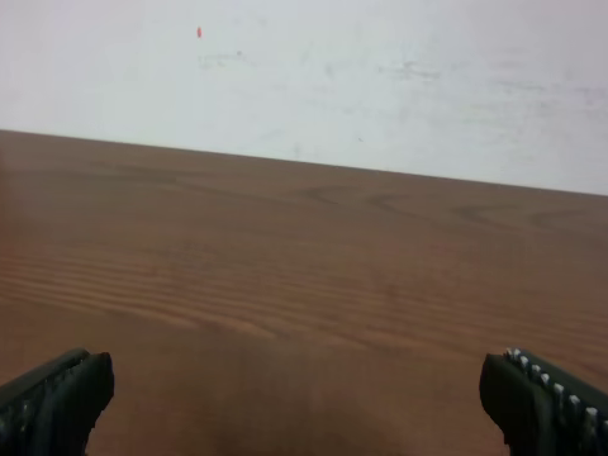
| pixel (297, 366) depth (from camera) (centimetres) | 30 |
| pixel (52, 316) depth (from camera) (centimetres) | 32 |
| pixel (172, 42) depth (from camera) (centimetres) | 55 |
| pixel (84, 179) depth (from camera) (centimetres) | 52 |
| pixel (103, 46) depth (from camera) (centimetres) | 56 |
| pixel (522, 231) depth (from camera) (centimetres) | 50 |
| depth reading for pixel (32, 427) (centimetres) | 7 |
